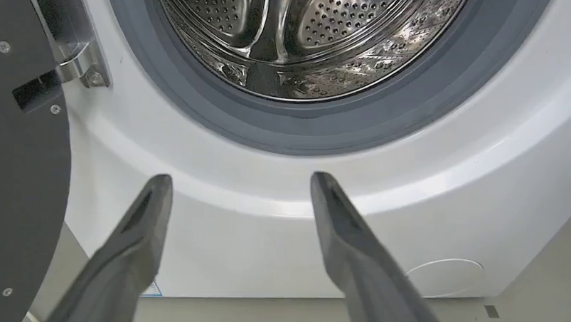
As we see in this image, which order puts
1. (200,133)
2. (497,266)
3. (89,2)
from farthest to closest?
(497,266), (200,133), (89,2)

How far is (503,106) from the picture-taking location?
0.356 metres

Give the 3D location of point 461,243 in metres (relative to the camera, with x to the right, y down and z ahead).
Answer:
(0.224, 0.107, 0.459)

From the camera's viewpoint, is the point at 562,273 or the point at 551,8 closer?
the point at 551,8

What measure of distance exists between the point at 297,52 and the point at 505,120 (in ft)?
0.778

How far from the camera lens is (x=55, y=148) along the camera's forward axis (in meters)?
0.287

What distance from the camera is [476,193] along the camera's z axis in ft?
1.310

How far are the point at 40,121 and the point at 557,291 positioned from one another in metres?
0.773

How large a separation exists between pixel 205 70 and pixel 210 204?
15.1 cm

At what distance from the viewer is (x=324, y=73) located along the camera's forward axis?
439mm

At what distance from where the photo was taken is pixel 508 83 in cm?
34.2

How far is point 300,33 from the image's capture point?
1.429ft

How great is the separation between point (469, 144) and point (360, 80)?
0.446ft

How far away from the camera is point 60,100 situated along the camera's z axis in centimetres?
27.8

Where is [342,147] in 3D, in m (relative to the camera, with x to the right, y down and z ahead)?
(0.060, -0.013, 0.385)

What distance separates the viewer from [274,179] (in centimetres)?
40.8

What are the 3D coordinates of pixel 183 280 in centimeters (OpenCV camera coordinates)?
(-15.4, 18.1, 50.6)

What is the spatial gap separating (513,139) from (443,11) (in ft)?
0.481

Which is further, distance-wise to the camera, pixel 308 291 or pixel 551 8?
pixel 308 291

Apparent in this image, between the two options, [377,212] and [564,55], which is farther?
[377,212]

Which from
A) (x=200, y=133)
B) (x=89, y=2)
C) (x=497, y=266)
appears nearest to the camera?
(x=89, y=2)

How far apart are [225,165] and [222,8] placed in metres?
0.179

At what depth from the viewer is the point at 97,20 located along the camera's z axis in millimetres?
299
